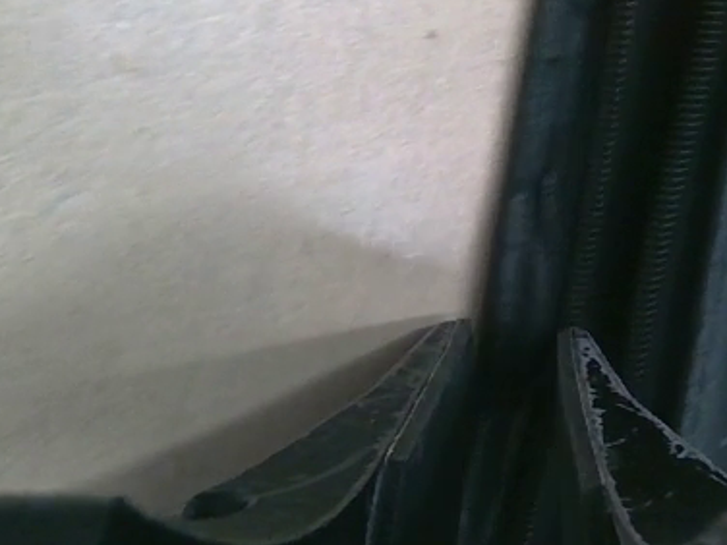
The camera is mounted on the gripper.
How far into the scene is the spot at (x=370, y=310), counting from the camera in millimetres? 143
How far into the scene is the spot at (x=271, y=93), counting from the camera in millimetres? 126
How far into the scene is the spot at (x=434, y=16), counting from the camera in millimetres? 134
